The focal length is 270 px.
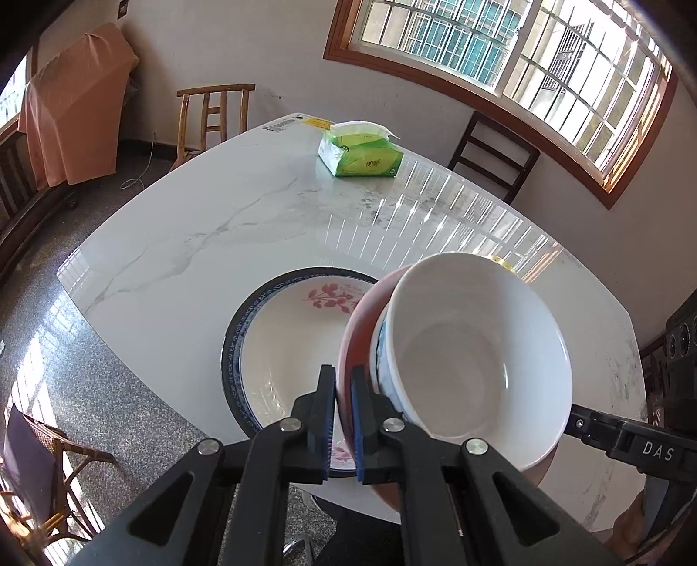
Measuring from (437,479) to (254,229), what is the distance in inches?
13.54

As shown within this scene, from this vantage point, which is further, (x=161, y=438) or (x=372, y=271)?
(x=161, y=438)

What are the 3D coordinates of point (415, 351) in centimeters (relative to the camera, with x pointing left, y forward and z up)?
(-4.1, 14.8, -2.9)

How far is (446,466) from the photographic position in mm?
66

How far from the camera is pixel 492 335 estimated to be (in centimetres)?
15.5

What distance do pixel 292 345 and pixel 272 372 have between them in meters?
0.035

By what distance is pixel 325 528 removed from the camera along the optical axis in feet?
2.162

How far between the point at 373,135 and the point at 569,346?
0.531 metres

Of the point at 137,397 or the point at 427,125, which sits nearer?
the point at 137,397

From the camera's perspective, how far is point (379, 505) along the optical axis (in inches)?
7.27

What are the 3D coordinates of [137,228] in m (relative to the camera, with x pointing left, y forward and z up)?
(0.300, 0.294, 0.105)

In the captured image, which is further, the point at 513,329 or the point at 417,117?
the point at 417,117

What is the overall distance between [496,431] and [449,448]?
0.300 ft

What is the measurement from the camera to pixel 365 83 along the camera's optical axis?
0.875m

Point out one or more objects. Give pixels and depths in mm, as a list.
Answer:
- flowered plate (283,348): 231 mm
- table (196,257): 290 mm
- white bowl (475,362): 154 mm
- tissue pack (360,157): 420 mm

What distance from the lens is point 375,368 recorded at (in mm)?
113

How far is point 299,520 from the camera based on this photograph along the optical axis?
2.170ft

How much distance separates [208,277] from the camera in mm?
279
